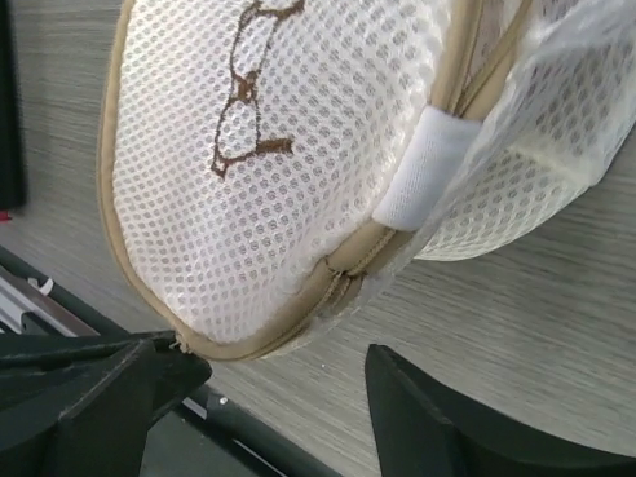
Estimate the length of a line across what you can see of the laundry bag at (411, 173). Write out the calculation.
Physical size ≈ 18.4 cm
Endpoints: (98, 173), (604, 173)
Size in pixels = 604 - 98 = 506 px
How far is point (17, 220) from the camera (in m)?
0.513
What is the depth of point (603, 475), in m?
0.045
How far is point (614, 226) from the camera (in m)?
0.174
